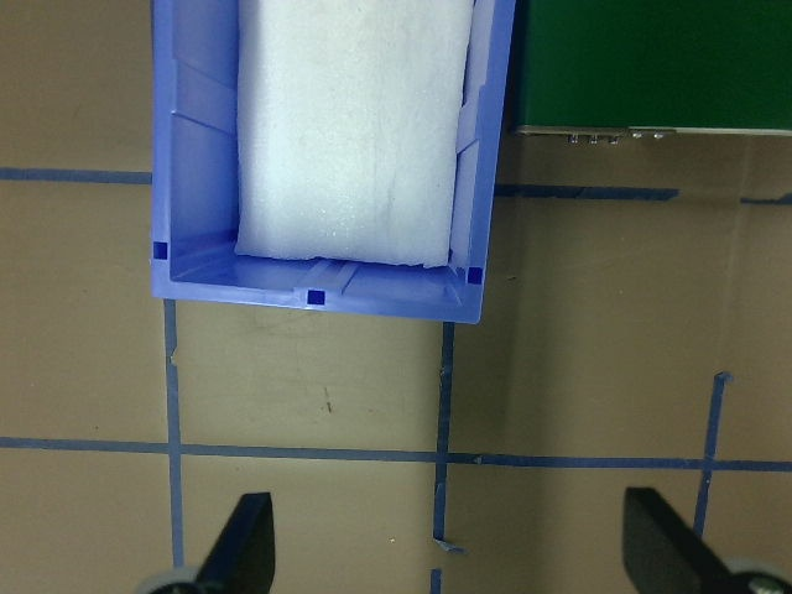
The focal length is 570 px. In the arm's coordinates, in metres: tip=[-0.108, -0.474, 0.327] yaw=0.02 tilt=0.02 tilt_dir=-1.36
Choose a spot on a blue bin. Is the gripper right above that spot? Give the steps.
Blue bin: at (196, 265)
Where the gripper would land: (414, 312)
Offset right in the image ≈ -0.148 m
Offset up in the image ≈ 0.053 m
Image right, in the arm's axes = (cos(yaw), sin(yaw)) = (cos(0.02), sin(0.02)) = (1.000, 0.020)
Image up, in the arm's axes = (-sin(yaw), cos(yaw)) = (-0.020, 1.000)
Move = offset right * image right + offset up * image up = -0.148 * (1.000, 0.020) + 0.053 * (-0.020, 1.000) = (-0.149, 0.050) m
Goal = tip + move = (-0.108, -0.474) + (-0.149, 0.050) = (-0.257, -0.424) m
Distance to move = sqrt((-0.149)^2 + 0.050^2) = 0.157 m
Lined up (within 0.02 m)? 0.157 >= 0.02, so no
